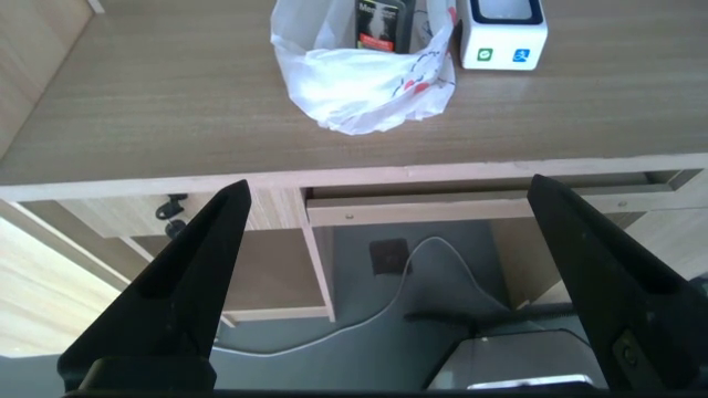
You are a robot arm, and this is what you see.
Q: I'd like the distance from the camera to the scanner near (503,33). (in mm) No need to be exact. Digits only.
A: 434
Q: Out of pixel (156,20) and the shopping bag near (354,88), which is closer in?
A: shopping bag near (354,88)
Q: At what distance from the camera does pixel (214,135) appear (mm)? No need to be exact. Digits only.
A: 414
Q: Estimate depth: pixel (19,178). (in mm) No need to be exact. Digits only.
A: 386
Q: Find the distance between pixel (633,282) and the camera. (in mm) No need to be exact. Digits only.
A: 81
Q: Under 830 mm from the camera, pixel (431,287)? Return a boolean.
A: false
Q: Give me the depth of pixel (181,27). (in mm) No need to be exact. Digits only.
A: 534
